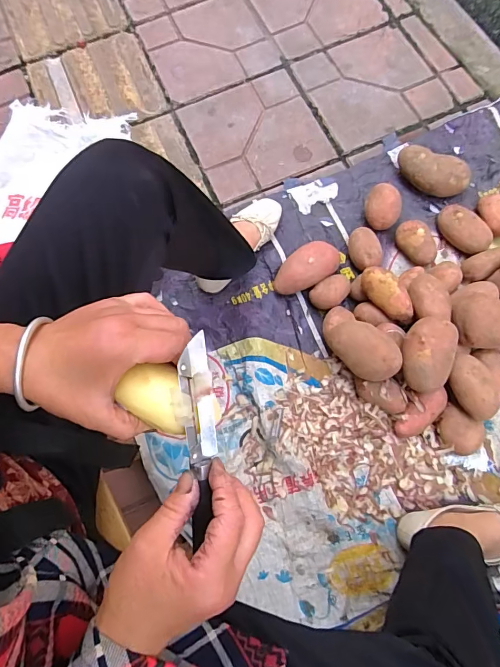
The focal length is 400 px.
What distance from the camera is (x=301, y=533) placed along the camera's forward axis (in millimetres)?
689

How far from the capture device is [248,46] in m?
1.00

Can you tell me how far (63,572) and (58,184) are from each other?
0.35m

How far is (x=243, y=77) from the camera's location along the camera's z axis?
976 millimetres

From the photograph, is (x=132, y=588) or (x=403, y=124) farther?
(x=403, y=124)

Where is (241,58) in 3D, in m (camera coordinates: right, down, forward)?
(-0.020, -0.683, 1.002)

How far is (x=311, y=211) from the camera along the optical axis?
86.5 centimetres

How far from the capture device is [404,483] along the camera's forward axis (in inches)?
27.60

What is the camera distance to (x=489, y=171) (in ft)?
2.83

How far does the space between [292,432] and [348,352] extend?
179 millimetres

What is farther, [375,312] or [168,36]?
[168,36]

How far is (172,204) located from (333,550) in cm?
60.5

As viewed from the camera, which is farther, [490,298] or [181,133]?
[181,133]

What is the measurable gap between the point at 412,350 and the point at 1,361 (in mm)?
582

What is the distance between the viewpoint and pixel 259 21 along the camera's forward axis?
1023 mm

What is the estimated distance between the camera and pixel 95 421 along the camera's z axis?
291 millimetres

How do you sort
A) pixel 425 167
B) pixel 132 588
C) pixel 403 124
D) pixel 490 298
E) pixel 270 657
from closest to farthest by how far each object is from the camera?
pixel 132 588
pixel 270 657
pixel 490 298
pixel 425 167
pixel 403 124

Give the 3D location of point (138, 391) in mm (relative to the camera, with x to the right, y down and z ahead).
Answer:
(-81, 42, 292)

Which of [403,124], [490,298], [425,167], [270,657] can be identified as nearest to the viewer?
[270,657]

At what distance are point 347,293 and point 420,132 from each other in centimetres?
43.9

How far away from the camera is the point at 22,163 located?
0.90m

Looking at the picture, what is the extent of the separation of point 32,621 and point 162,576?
11.8 centimetres

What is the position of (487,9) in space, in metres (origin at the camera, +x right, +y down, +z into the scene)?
(0.622, -0.850, 1.057)
